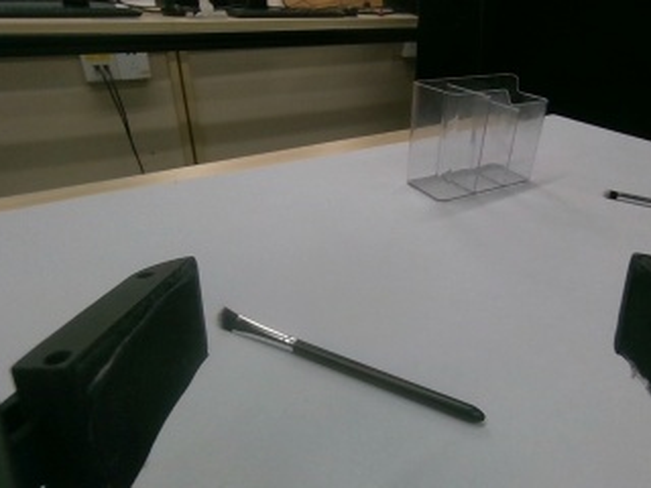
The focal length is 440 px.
Query: How far back from the lens is the organizer at (475,133)?
Result: Somewhere near 39.5cm.
Query: With the gripper opened to 30cm, will the organizer at (475,133) fit between the fingers? Write 1 for yes and 0 for no.
Result: 1
